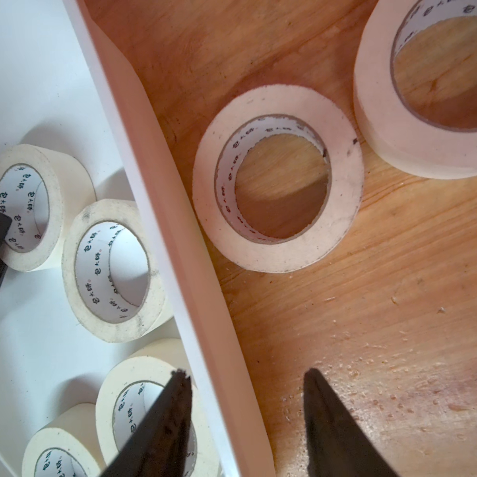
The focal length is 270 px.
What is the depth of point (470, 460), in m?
0.174
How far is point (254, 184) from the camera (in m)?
0.219
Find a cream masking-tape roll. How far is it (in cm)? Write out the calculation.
Pixel: (273, 110)
Edges: (193, 172), (362, 184)
Apparent span = √((362 - 193)² + (184 - 172)²) = 169 px
Real span ≈ 11.5 cm
Depth = focal length × real span / apparent span = 270 × 11.5 / 169 = 18.4 cm
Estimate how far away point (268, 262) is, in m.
0.179
